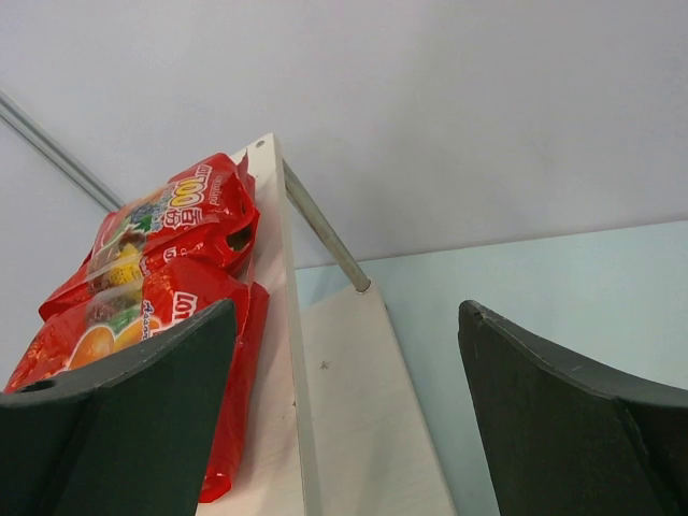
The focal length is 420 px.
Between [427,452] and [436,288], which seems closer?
[427,452]

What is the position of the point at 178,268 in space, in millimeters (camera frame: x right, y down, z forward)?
(-105, 5, 260)

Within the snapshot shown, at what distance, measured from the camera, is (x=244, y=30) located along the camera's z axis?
0.525 m

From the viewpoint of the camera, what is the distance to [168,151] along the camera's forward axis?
0.730 meters

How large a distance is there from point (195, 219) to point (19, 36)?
0.589 meters

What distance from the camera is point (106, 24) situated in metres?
0.571

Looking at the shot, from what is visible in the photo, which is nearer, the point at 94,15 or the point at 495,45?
the point at 495,45

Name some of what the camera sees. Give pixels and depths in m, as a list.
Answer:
- red bags (161, 215): 0.312 m

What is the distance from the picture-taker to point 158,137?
711 millimetres

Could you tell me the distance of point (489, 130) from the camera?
0.539 meters

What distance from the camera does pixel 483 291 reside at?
64.0 centimetres

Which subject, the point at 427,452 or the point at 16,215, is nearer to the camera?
the point at 427,452

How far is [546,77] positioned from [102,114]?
682 millimetres

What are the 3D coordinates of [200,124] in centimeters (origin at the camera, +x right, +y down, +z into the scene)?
(-23.5, -21.6, 66.4)

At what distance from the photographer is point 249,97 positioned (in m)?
0.599

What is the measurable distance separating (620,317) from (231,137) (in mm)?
606

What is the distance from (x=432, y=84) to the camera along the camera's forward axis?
513 mm

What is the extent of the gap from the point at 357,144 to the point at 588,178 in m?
0.317
